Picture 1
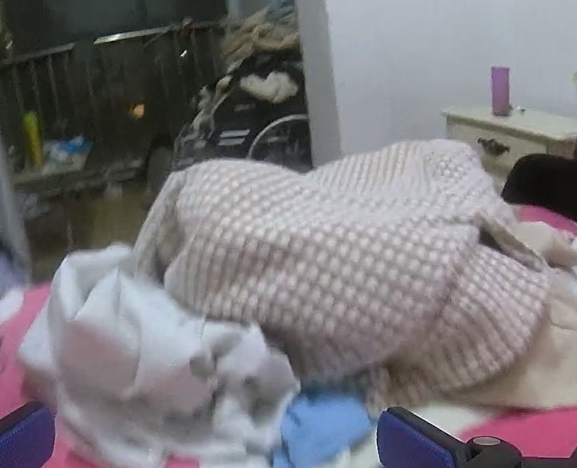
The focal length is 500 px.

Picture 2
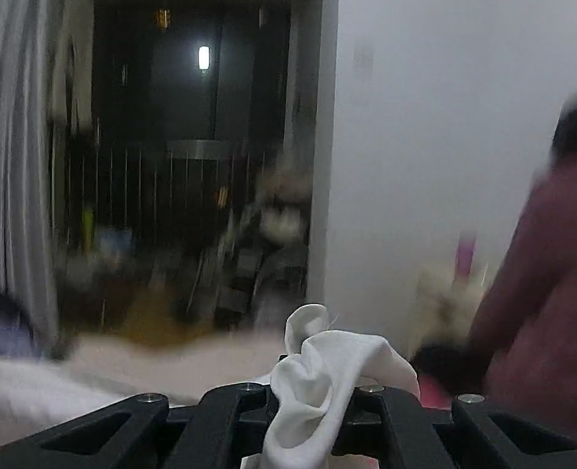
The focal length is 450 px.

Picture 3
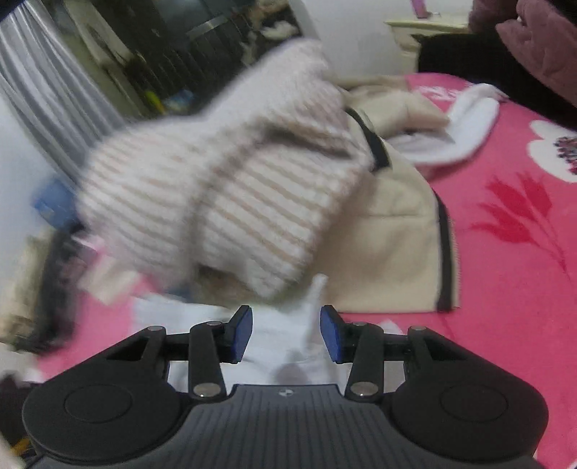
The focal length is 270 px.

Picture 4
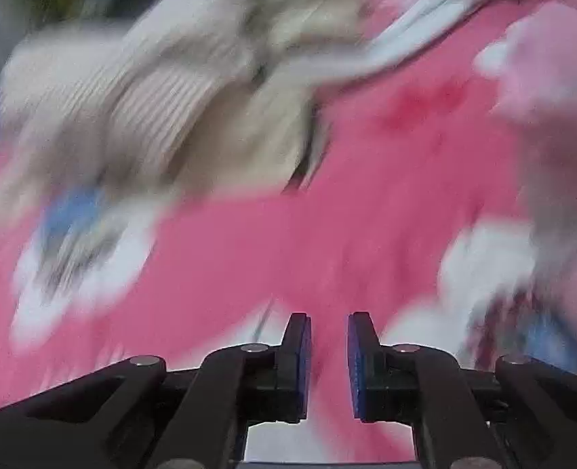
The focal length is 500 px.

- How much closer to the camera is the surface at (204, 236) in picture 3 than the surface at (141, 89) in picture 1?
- 2793 mm
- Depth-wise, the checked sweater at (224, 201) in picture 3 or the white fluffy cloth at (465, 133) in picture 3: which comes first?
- The checked sweater
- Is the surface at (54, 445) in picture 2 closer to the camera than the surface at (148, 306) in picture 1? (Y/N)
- Y
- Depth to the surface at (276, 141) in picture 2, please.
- Around 3486 mm
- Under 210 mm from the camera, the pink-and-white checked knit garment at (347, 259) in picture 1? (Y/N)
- N
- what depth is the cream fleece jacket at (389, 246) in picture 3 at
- Around 198 mm
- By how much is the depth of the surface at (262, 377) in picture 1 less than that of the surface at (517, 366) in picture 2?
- 307 mm
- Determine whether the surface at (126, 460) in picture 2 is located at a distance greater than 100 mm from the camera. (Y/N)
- N
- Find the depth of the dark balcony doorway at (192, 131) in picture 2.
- Around 3358 mm
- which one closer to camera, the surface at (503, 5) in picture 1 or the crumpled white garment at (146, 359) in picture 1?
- The crumpled white garment at (146, 359) in picture 1
